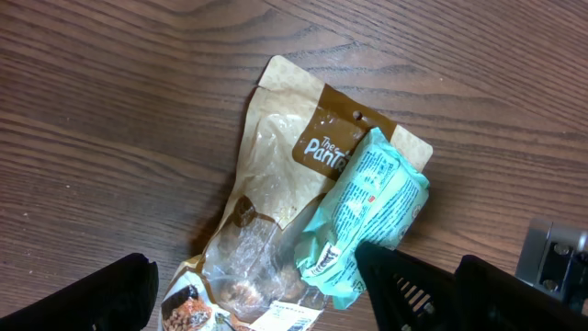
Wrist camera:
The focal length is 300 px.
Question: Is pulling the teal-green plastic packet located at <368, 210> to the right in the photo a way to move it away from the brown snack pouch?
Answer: yes

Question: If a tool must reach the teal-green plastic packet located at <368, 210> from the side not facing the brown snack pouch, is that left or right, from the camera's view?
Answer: right

